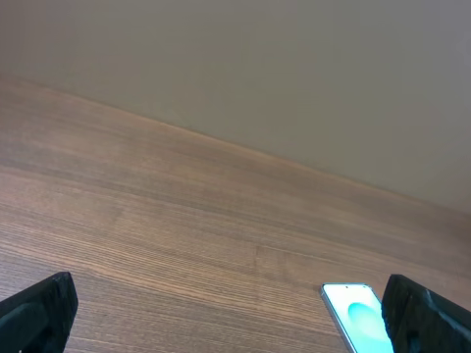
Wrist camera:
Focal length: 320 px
From the viewpoint of this photo, the phone at 353,303 is 0.349 meters away.
To bring the tool in line with the phone at 353,303, nudge it right.
